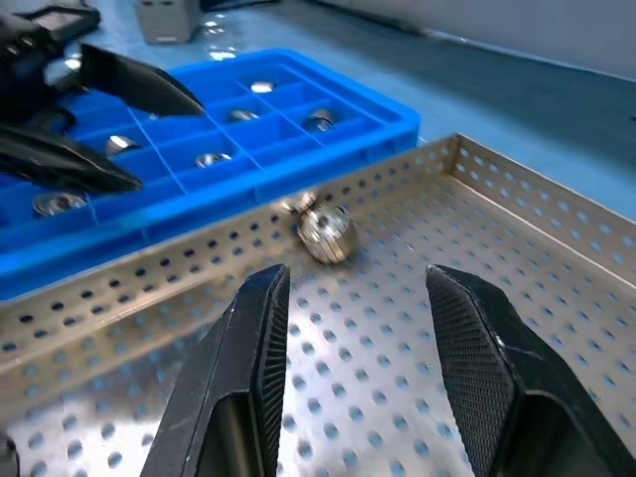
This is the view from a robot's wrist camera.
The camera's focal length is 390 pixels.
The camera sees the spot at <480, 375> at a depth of 7.1 cm.
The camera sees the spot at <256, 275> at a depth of 9.1 cm.
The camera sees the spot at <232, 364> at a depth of 6.4 cm.
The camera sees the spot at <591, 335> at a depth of 21.3 cm.
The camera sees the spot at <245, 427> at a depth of 6.2 cm.
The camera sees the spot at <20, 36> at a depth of 18.0 cm.
